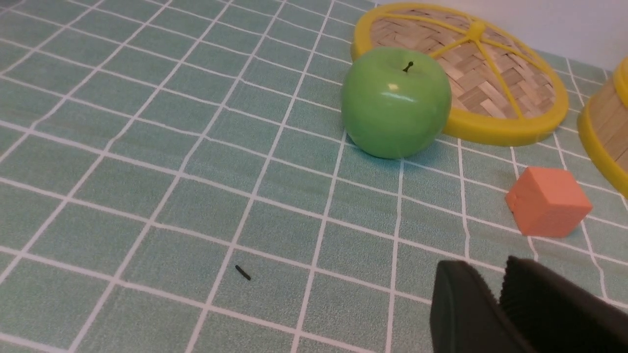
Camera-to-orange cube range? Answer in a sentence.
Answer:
I'd say 292 millimetres.
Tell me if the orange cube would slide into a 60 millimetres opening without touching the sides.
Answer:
yes
